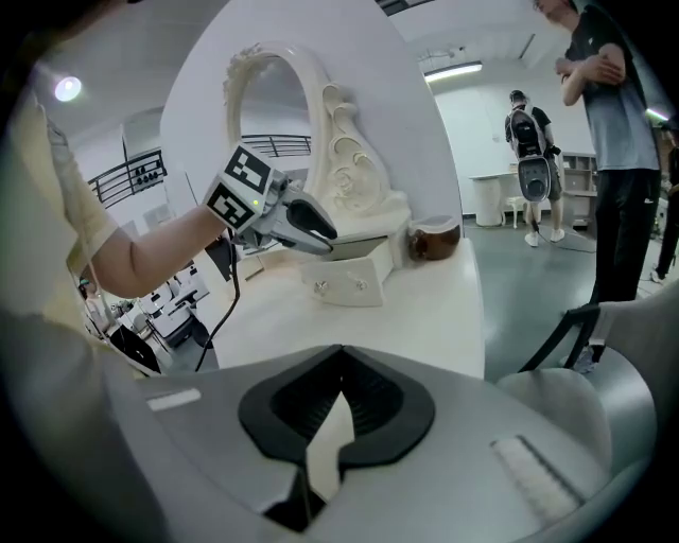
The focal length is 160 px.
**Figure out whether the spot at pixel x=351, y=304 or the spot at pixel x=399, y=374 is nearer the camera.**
The spot at pixel x=399, y=374

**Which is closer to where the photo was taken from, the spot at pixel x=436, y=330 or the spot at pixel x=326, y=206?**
The spot at pixel x=436, y=330

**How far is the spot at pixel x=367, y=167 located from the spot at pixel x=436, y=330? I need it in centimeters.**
33.2 cm

